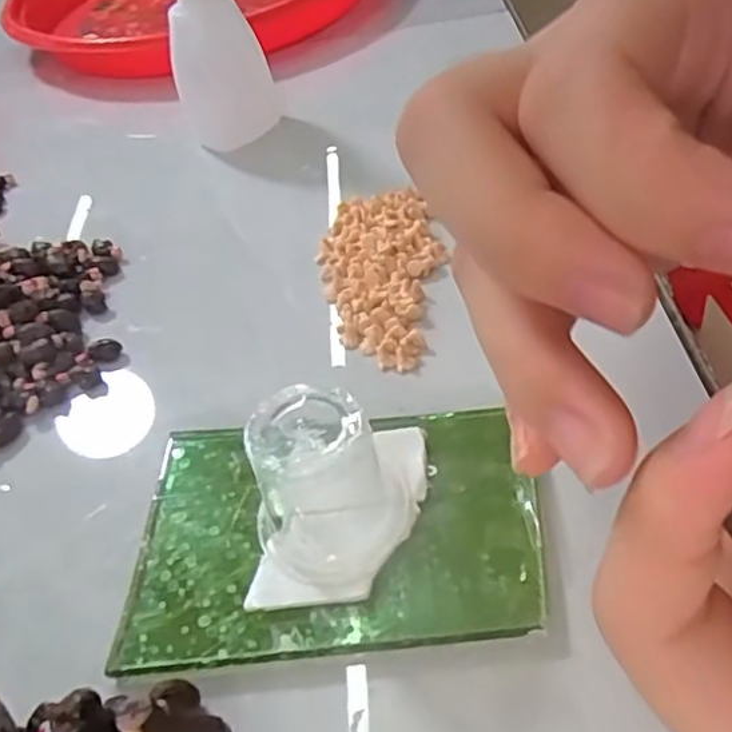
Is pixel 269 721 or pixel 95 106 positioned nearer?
pixel 269 721

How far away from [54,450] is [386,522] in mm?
112

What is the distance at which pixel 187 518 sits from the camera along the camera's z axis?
0.685ft

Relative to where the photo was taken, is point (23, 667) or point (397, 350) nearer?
point (23, 667)

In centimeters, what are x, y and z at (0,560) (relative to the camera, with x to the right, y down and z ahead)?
(-9.9, 5.2, 21.7)

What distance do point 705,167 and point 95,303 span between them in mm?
235

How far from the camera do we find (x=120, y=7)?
0.493 meters

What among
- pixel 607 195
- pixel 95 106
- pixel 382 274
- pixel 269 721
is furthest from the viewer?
pixel 95 106

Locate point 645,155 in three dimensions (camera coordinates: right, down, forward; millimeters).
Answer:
(36, -27, 92)

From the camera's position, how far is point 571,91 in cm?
9.9

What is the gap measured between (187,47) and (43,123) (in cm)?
11.8

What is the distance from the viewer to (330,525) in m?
0.193

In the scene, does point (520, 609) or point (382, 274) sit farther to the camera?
point (382, 274)

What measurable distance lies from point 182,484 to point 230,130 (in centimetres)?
19.5

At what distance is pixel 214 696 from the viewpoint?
0.179 m

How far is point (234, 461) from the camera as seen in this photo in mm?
219

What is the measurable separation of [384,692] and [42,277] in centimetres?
19.5

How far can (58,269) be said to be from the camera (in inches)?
11.37

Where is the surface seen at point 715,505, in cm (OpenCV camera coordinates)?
(4.4, 1.7, 9.1)

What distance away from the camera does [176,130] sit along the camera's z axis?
1.127ft

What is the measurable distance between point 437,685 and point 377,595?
2.4cm

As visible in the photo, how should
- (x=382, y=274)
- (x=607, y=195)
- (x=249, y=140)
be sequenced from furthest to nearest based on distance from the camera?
(x=249, y=140) → (x=382, y=274) → (x=607, y=195)

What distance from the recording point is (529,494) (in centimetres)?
19.1
